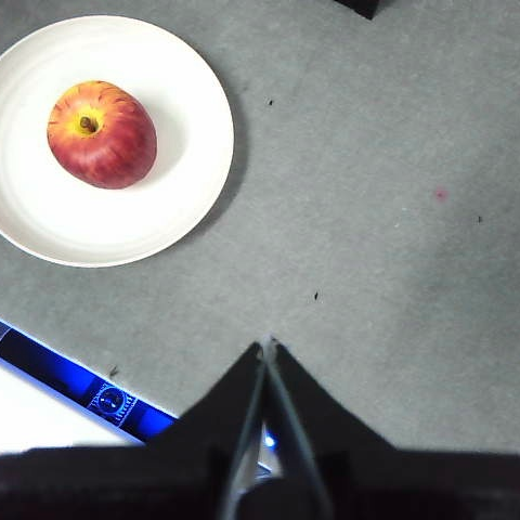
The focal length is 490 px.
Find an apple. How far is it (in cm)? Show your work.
Position in the image: (101, 132)
Edges: (76, 176), (130, 95)
Apparent span = √((130 − 76)² + (176 − 95)²) = 97 px
True span ≈ 6.6 cm
Depth = focal length × true span ÷ apparent span = 490 × 6.6 ÷ 97 = 33.3 cm
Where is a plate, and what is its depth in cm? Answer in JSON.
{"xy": [66, 221], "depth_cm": 37.3}
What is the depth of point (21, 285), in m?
0.37
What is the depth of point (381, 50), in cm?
41.8
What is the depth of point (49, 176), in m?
0.38
